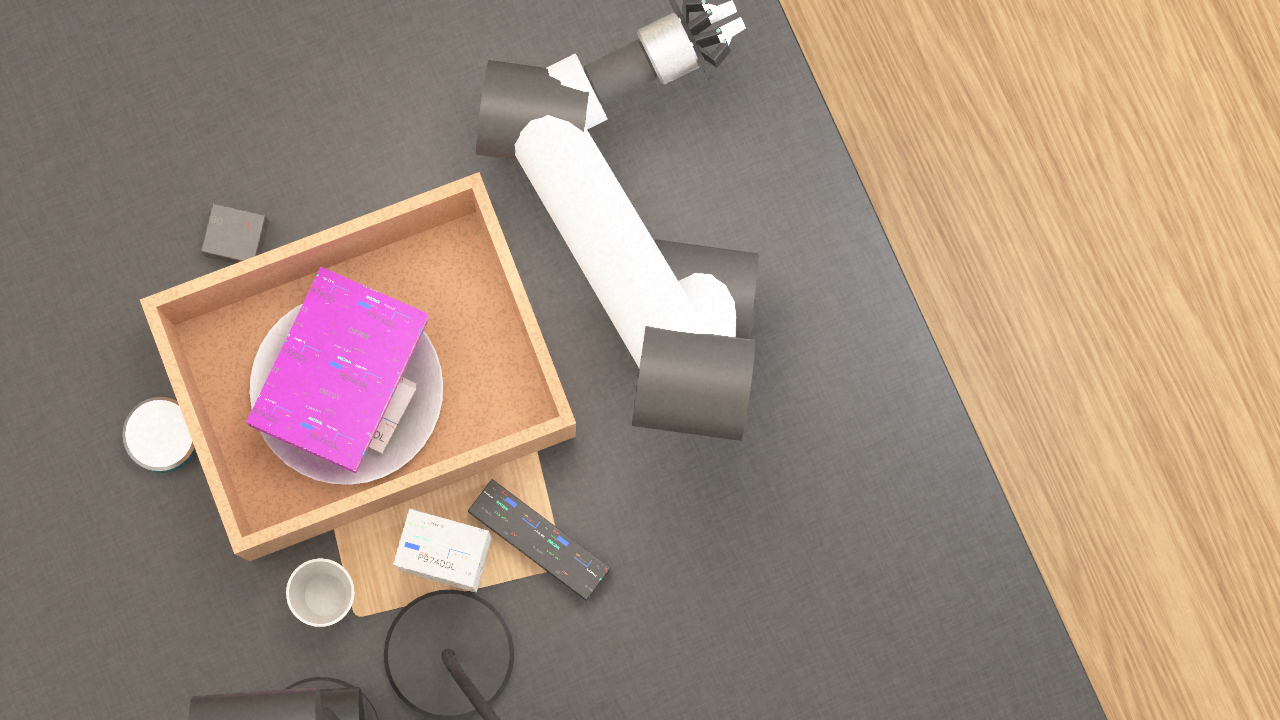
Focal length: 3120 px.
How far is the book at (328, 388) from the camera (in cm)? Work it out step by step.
Physical span ≈ 19.5 cm
Endpoints: (300, 448), (374, 291)
Span in the image = √((374 - 300)² + (448 - 291)²) = 174 px
Depth = focal length × physical span / span in the image = 3120 × 19.5 / 174 = 349.7 cm
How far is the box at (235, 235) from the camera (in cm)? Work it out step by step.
Physical span ≈ 6.8 cm
Endpoints: (206, 229), (263, 242)
Span in the image = √((263 - 206)² + (242 - 229)²) = 58 px
Depth = focal length × physical span / span in the image = 3120 × 6.8 / 58 = 365.8 cm
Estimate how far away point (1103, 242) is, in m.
4.565
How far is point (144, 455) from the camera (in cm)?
355.2
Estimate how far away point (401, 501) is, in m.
3.564
